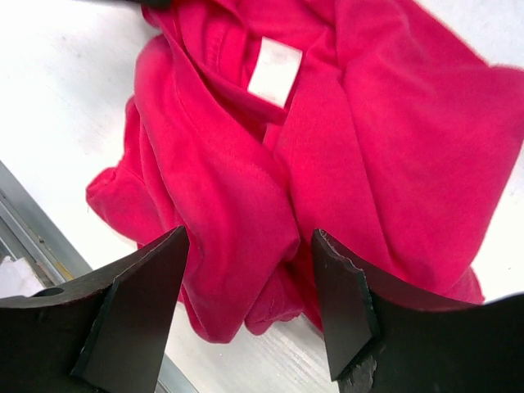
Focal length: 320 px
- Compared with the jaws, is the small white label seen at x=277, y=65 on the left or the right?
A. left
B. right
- B
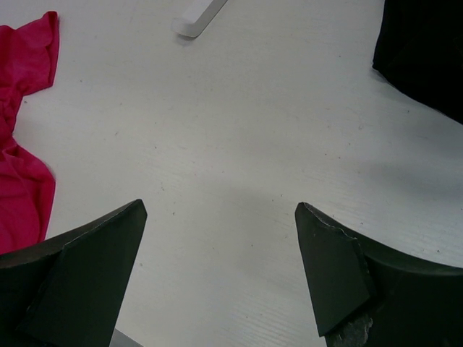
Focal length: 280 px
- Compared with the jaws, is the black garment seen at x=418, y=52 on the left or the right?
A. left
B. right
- B
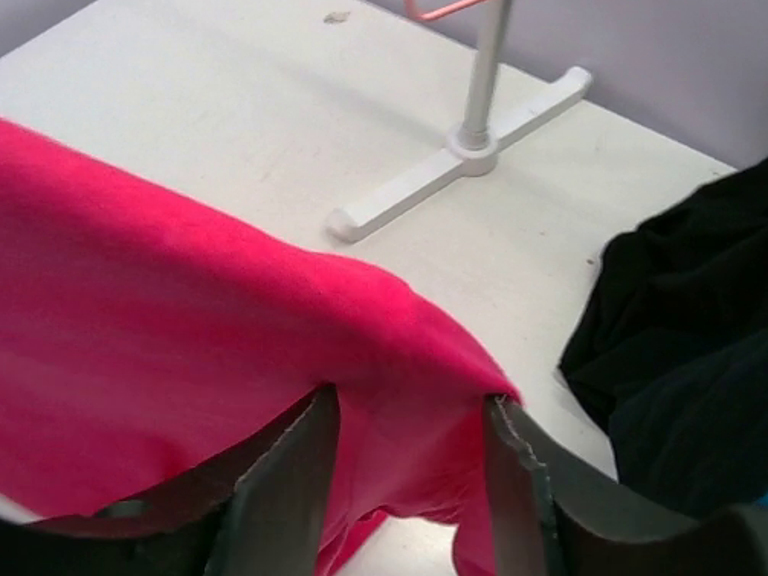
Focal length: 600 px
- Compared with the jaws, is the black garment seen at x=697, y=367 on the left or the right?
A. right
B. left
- A
